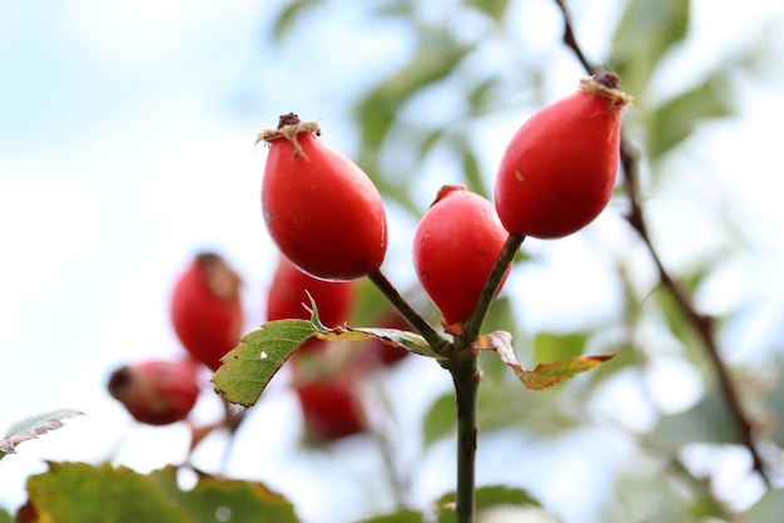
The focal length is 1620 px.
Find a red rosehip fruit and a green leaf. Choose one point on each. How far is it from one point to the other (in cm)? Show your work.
Red rosehip fruit: at (321, 205), depth: about 18.2 cm
Green leaf: at (541, 370), depth: about 18.5 cm
Offset across the image: about 3.1 cm
Depth offset = 18.5 - 18.2 = 0.3 cm
Total distance = sqrt(offset across the image^2 + depth offset^2) = sqrt(3.1^2 + 0.3^2) = 3.1 cm
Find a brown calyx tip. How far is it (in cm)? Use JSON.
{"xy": [606, 88], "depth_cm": 18.1}
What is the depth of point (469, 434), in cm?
18.6
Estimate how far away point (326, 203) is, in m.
0.182
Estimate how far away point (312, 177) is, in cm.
18.2
